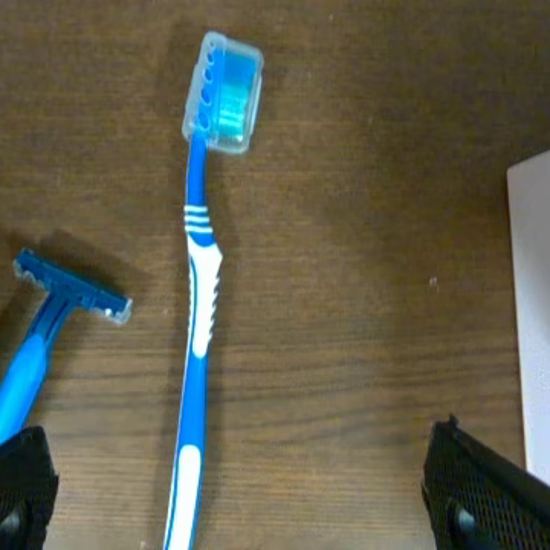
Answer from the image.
To set a cup at the far left of the pair in the image, next to which object should it go, the blue razor located at (74, 292) or the toothbrush located at (226, 83)?
1: the toothbrush
2: the blue razor
Answer: 2
Should a stitched panorama frame go on the left or right edge to reveal more space on the side of the gripper opposite the blue razor located at (74, 292)?
1: right
2: left
Answer: 1
If this image were a map with north pointing down, which of the blue razor located at (74, 292) or the toothbrush located at (226, 83) would lie further north?
1: the toothbrush
2: the blue razor
Answer: 2
